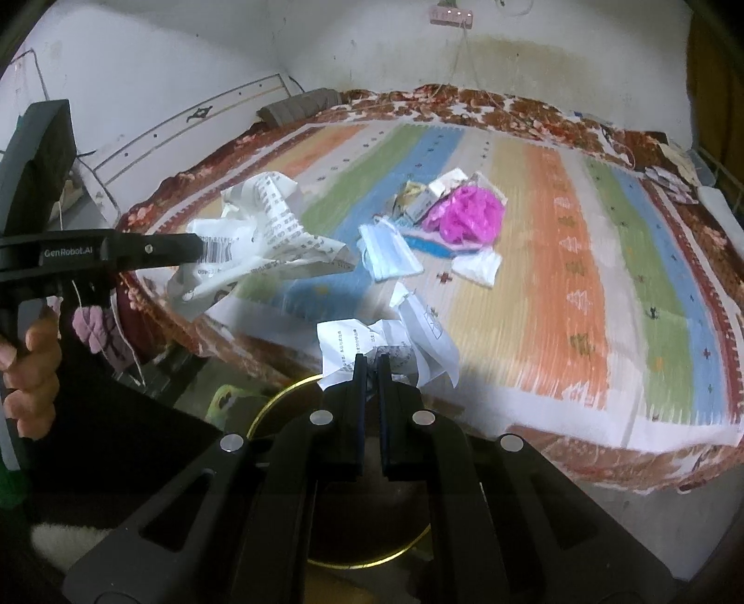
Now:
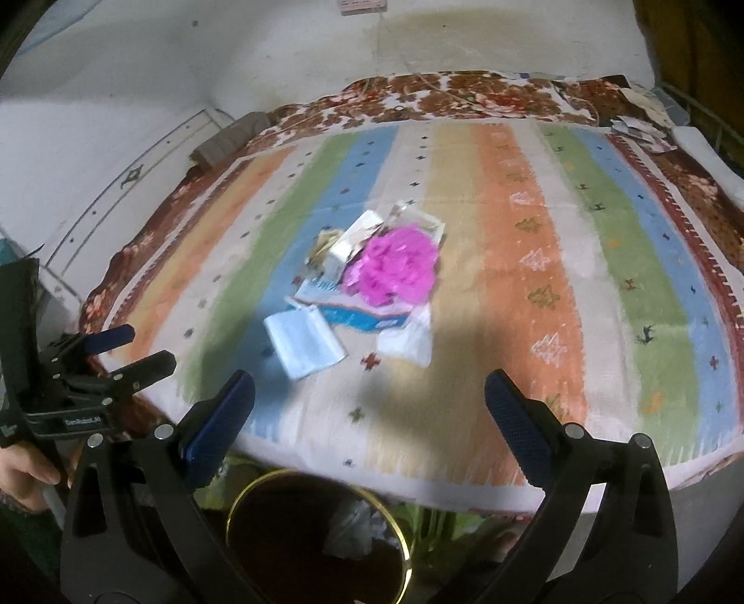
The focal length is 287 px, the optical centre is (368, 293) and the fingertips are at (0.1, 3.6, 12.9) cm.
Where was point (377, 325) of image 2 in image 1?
[450, 254]
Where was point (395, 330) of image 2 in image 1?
[468, 256]
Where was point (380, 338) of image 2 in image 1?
[454, 261]
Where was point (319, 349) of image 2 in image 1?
[401, 261]
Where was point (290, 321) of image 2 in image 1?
[380, 235]
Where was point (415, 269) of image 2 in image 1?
[487, 219]
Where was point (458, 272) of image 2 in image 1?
[512, 237]
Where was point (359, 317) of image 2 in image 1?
[434, 247]
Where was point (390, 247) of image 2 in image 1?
[475, 194]
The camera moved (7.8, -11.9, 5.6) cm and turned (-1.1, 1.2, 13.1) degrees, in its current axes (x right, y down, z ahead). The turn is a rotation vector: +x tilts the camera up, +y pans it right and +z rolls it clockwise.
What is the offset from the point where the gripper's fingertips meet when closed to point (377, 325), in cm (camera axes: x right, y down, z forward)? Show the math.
In image 1: (450, 254)
Lens distortion: small
Corrected for the turn = (450, 254) rotated by (1.1, -1.2, -13.1) degrees = (432, 232)
Parallax in y = 232 - 325 = -93 px
Pixels from centre = 232 - 293 = -61 px
Depth = (focal length * move down - pixels from centre * move ahead) / parallax = (287 * (-11.9) - (-61) * 5.6) / (-93) = (-3415.3 - (-341.6)) / (-93) = -3073.7 / (-93) = 33.1 cm
Right of the camera = (x - centre x) * depth / focal length = (377 - 368) * 33.1 / 287 = 1.0 cm
Down from the camera = (y - centre y) * depth / focal length = (325 - 293) * 33.1 / 287 = 3.7 cm
From the fingertips = (right, down, depth) - fingertips = (1.0, 3.7, 33.1) - (0.1, 3.6, 12.9) = (0.9, 0.1, 20.2) cm
If I closed now, would that point be between the fingertips? no
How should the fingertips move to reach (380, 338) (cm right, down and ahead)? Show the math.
In image 1: (454, 261)
Lens distortion: small
Corrected for the turn = (454, 261) rotated by (1.1, -1.2, -13.1) degrees = (438, 238)
Parallax in y = 238 - 338 = -100 px
Pixels from centre = 238 - 293 = -55 px
Depth = (focal length * move down - pixels from centre * move ahead) / parallax = (287 * (-11.9) - (-55) * 5.6) / (-100) = (-3415.3 - (-308)) / (-100) = -3107.3 / (-100) = 31.1 cm
Right of the camera = (x - centre x) * depth / focal length = (380 - 368) * 31.1 / 287 = 1.3 cm
Down from the camera = (y - centre y) * depth / focal length = (338 - 293) * 31.1 / 287 = 4.9 cm
From the fingertips = (right, down, depth) - fingertips = (1.3, 4.9, 31.1) - (0.1, 3.6, 12.9) = (1.2, 1.3, 18.2) cm
If I closed now, would that point be between the fingertips? no
